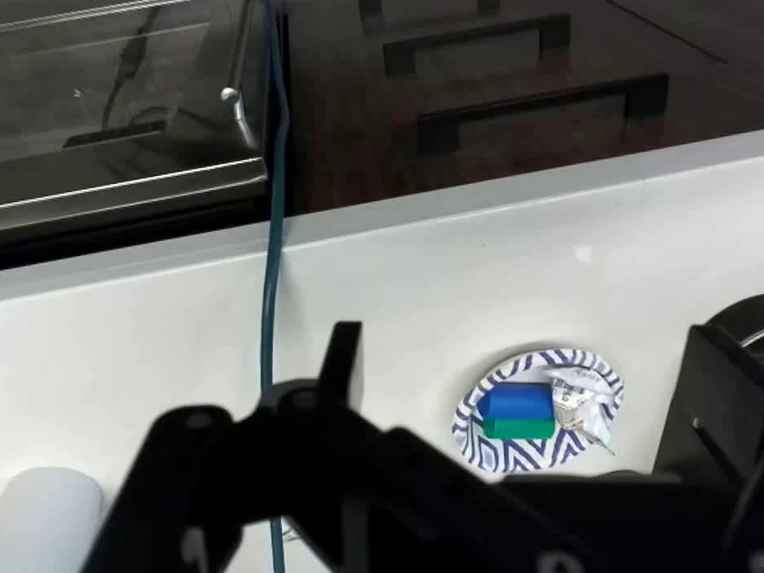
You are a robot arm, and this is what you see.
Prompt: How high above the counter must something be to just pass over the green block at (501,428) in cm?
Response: 3 centimeters

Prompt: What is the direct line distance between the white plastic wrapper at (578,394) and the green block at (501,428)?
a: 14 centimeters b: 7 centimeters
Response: b

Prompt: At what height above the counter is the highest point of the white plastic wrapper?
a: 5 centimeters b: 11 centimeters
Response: a

